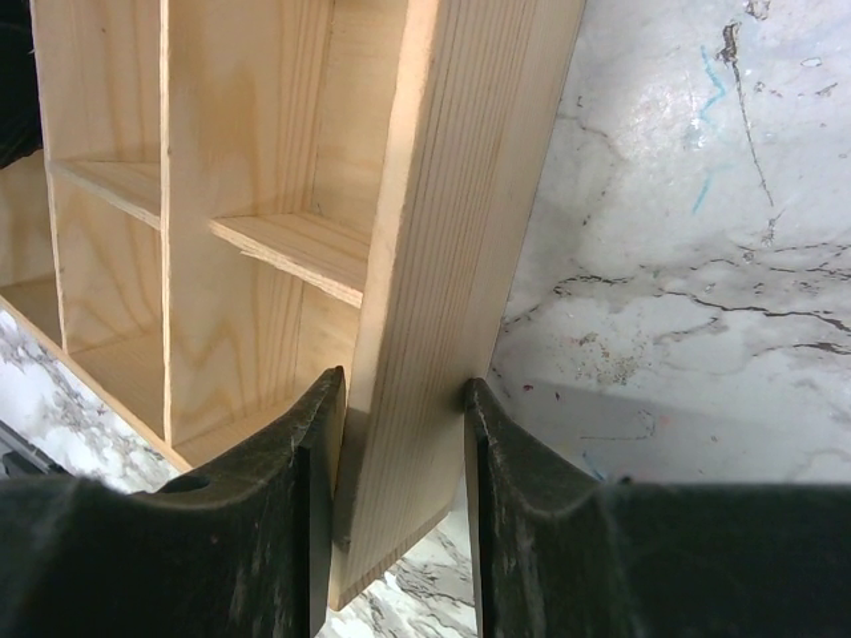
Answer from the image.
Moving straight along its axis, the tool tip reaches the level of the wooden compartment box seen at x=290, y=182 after 6.2cm.
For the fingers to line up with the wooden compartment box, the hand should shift 3.9cm to the left.
